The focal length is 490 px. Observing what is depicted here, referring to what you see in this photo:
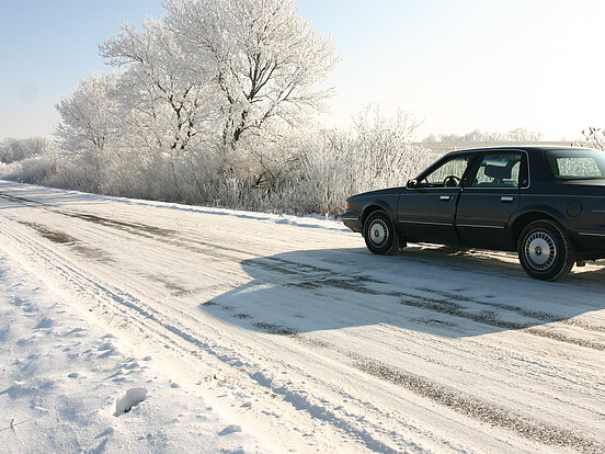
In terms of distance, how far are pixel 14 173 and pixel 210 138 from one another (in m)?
44.6

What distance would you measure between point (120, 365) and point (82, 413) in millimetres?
663

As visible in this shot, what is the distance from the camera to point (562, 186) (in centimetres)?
570

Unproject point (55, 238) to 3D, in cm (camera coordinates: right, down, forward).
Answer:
(-504, 23, 991)

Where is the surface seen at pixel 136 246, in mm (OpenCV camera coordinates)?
(-2989, 342, 8791)

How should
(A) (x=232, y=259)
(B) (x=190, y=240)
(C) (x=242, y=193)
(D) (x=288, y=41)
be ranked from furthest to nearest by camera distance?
(D) (x=288, y=41)
(C) (x=242, y=193)
(B) (x=190, y=240)
(A) (x=232, y=259)

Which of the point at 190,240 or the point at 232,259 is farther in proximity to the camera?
the point at 190,240

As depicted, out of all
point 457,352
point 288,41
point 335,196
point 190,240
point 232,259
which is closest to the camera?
point 457,352

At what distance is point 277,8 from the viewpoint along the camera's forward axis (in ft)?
78.3

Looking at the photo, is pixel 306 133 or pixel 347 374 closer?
pixel 347 374

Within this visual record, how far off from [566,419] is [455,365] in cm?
80

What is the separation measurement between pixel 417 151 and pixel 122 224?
1027cm

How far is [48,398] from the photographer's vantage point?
9.26 ft

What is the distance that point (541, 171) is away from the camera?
236 inches

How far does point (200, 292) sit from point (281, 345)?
1.95m

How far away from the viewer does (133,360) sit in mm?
3369

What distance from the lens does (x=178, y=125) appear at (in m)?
29.2

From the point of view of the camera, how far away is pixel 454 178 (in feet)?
22.6

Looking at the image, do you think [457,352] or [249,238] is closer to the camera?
[457,352]

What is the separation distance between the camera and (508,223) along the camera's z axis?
241 inches

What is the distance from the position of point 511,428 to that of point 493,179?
14.6 feet

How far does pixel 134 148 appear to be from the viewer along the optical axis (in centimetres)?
3114

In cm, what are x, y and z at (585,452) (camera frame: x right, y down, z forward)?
(133, 106, 236)
